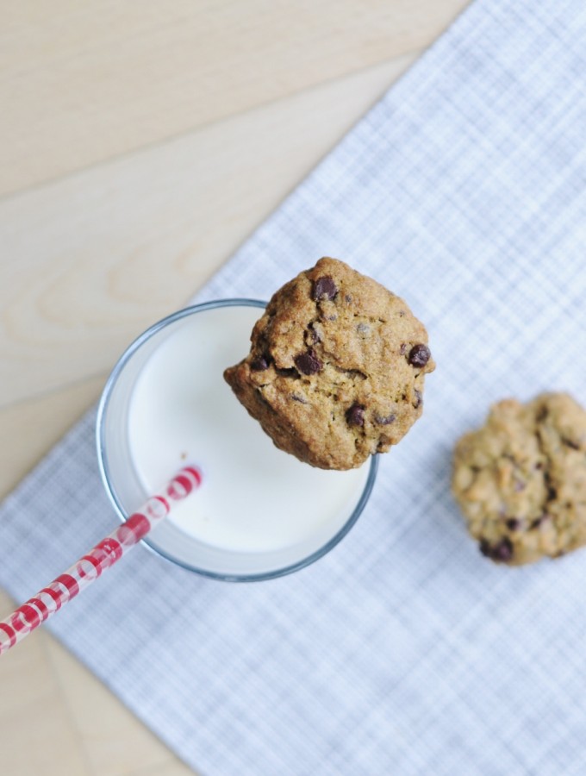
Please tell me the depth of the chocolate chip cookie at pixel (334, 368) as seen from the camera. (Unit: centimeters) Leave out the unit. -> 33.8
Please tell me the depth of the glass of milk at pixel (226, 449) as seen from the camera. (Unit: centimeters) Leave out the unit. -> 37.7
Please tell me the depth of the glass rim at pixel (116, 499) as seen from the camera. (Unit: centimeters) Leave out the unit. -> 37.4
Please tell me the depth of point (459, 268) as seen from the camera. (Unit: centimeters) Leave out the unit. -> 41.7
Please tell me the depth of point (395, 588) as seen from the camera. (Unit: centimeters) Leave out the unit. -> 42.0
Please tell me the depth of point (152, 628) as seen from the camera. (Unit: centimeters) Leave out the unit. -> 42.2
